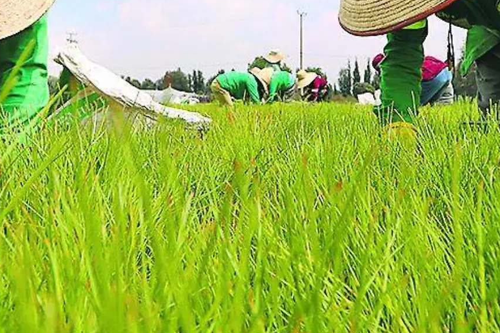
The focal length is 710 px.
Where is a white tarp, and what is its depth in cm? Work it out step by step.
Pixel: (122, 91)
Endpoints: (56, 56), (206, 128)
Size in the image = √((206 - 56)² + (128 - 56)²) = 166 px
Actual size ≈ 50.6 cm
Distance = focal length · actual size / size in the image = 710 · 50.6 / 166 = 216.4 cm
